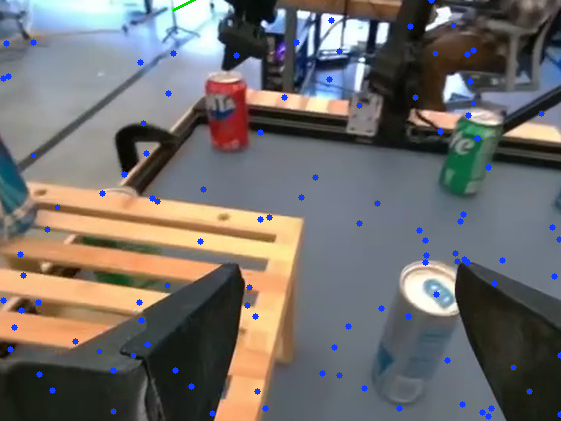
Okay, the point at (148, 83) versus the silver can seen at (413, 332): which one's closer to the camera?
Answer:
silver can seen at (413, 332)
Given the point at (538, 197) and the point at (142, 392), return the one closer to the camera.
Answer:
point at (142, 392)
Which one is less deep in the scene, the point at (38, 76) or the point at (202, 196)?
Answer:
point at (202, 196)
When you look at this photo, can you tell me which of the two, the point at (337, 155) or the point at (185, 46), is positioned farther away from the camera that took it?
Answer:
point at (185, 46)
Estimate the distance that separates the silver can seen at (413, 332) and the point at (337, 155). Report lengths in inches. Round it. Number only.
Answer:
18
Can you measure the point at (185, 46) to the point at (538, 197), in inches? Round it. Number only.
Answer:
156
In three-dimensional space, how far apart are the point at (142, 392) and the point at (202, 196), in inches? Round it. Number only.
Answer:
22
